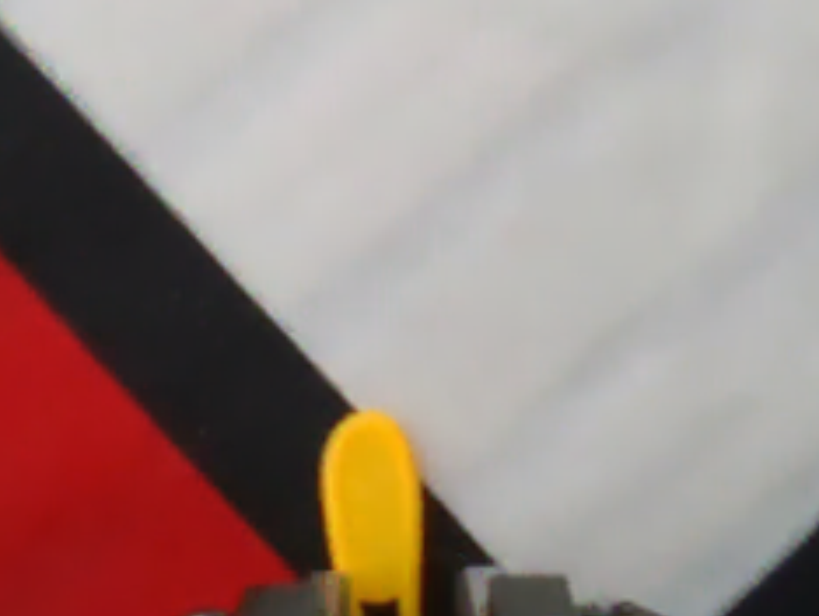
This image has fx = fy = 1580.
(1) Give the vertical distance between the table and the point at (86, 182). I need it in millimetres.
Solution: 0 millimetres
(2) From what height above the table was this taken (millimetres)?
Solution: 275 millimetres
